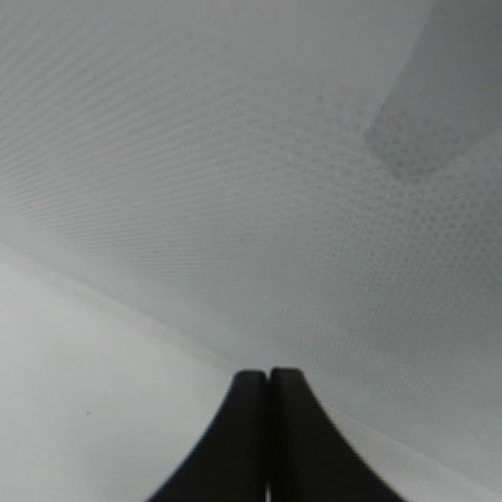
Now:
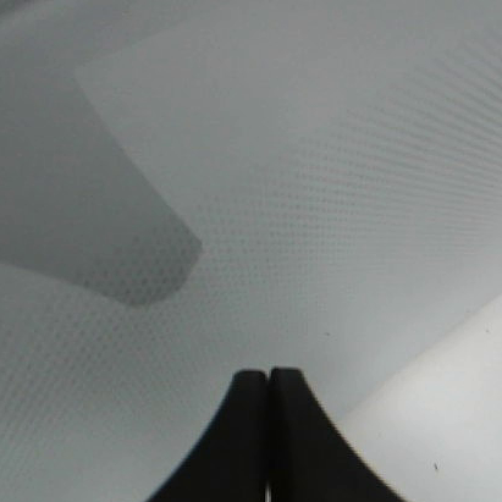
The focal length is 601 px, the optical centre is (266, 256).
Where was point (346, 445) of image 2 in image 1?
on the gripper
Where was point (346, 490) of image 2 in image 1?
on the gripper
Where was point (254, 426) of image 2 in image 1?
on the gripper
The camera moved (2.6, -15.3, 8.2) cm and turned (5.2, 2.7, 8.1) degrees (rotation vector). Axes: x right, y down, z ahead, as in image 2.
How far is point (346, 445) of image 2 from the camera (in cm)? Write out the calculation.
Same point in image 1: it moves with the camera, so can't triangulate
Depth ~ 8.8 cm
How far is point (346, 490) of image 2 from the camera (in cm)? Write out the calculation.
Same point in image 1: it moves with the camera, so can't triangulate
Depth ~ 7.6 cm
